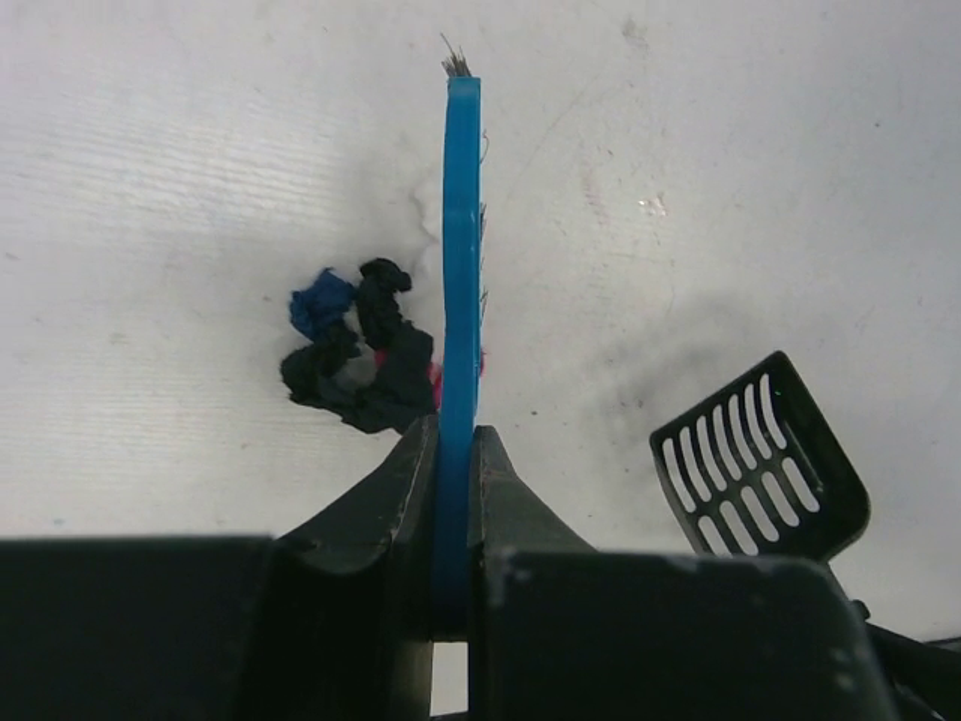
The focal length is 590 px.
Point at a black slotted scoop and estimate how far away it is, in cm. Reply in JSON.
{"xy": [759, 479], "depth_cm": 33.0}
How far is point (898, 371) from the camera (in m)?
0.467
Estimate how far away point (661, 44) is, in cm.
34.2
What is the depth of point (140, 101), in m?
0.266
